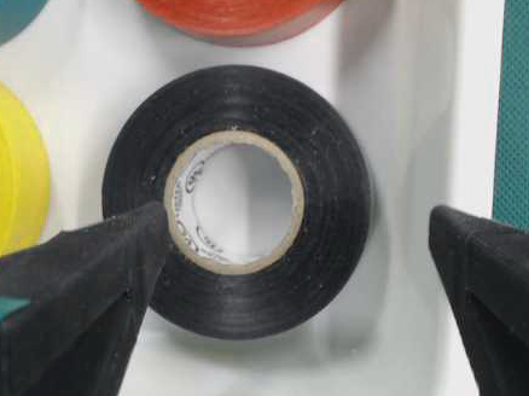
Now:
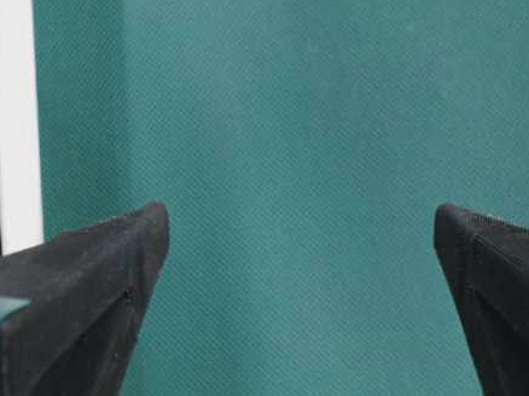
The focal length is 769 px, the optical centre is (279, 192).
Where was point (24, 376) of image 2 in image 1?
on the gripper
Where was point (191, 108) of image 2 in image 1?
out of view
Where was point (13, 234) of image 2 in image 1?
[464, 195]
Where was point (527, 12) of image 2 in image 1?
out of view
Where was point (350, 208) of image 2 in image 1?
out of view
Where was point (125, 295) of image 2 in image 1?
on the gripper
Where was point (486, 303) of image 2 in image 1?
on the gripper
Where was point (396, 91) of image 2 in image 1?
out of view
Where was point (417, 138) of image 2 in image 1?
out of view
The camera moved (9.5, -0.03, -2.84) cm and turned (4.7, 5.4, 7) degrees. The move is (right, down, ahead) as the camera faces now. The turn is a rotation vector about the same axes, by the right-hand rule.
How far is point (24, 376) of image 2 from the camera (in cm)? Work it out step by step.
In image 1: it moves with the camera, so can't triangulate
Depth by eye ≈ 10.5 cm
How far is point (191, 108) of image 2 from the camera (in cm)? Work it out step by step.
In image 1: out of view, so can't triangulate
Depth by eye ≈ 24.1 cm
